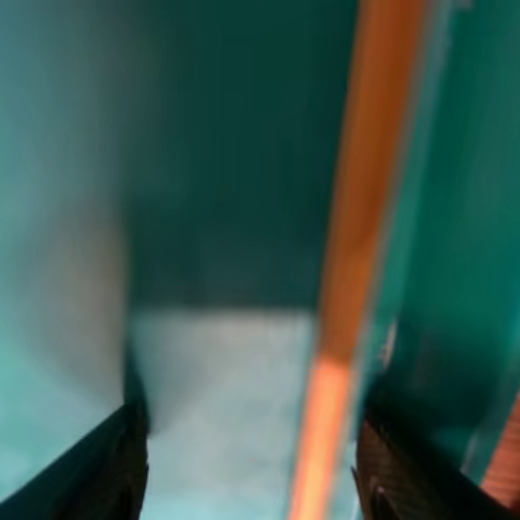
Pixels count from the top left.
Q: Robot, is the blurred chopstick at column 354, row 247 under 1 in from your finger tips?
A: no
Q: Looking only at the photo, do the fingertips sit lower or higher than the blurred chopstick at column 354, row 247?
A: lower
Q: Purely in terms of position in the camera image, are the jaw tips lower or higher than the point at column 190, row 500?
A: higher
